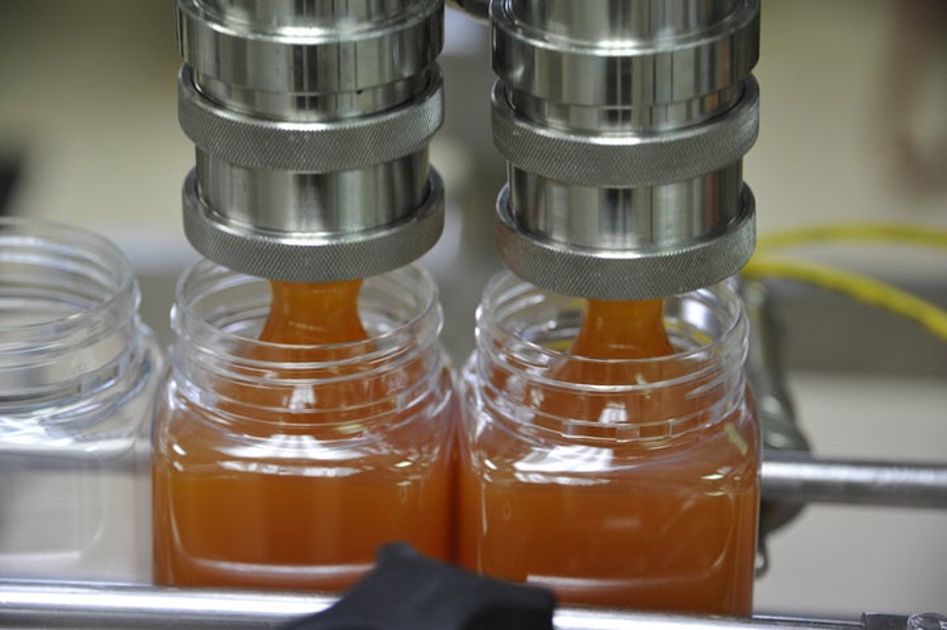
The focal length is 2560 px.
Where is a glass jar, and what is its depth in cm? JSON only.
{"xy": [610, 458], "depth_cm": 62.9}
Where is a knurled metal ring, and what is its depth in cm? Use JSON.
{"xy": [309, 136], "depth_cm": 59.7}
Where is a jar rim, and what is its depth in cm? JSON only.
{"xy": [609, 399], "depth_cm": 63.3}
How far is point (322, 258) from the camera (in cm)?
61.1
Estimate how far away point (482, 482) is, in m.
0.634
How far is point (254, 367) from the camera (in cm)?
64.5
